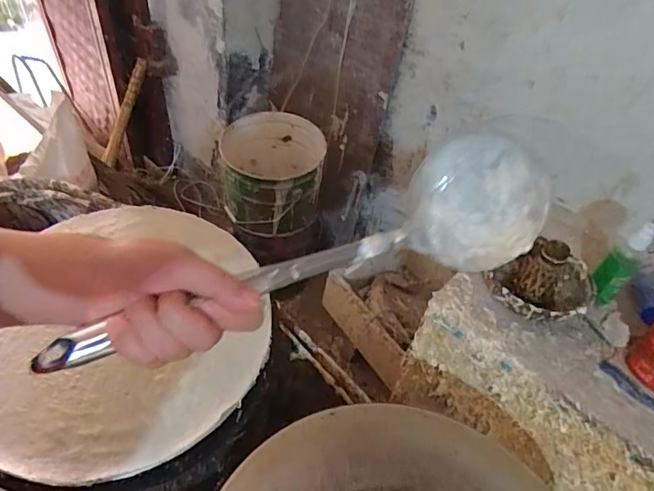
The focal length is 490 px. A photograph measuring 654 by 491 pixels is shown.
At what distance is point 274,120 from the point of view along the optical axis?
4.857 feet

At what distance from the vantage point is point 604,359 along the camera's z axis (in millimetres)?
660

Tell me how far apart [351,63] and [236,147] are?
0.507m

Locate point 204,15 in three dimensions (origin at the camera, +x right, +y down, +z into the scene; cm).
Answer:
(-35.7, -66.6, 140.6)

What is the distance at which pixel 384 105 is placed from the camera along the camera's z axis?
1.382 m

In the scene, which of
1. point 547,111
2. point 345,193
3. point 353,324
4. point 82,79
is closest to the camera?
point 547,111

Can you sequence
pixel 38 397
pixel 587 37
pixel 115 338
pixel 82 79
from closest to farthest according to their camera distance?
1. pixel 115 338
2. pixel 38 397
3. pixel 587 37
4. pixel 82 79

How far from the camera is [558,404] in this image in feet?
2.049

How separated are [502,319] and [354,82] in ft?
2.930

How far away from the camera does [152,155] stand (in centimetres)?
199.6

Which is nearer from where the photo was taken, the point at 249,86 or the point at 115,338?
the point at 115,338

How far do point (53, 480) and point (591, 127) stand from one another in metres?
1.150

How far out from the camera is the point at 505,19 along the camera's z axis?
1.084 m

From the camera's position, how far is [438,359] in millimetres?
729

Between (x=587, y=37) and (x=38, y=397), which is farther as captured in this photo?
(x=587, y=37)

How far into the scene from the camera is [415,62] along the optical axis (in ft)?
4.240

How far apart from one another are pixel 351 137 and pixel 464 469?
3.798ft

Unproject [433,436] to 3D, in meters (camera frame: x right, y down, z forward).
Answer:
(0.112, 0.203, 0.532)

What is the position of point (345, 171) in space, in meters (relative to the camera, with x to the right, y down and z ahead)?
(0.061, -0.246, 1.645)

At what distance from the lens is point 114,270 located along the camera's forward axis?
295 millimetres

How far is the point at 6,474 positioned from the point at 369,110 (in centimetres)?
120.0

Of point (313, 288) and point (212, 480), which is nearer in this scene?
point (212, 480)

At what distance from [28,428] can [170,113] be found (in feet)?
5.004
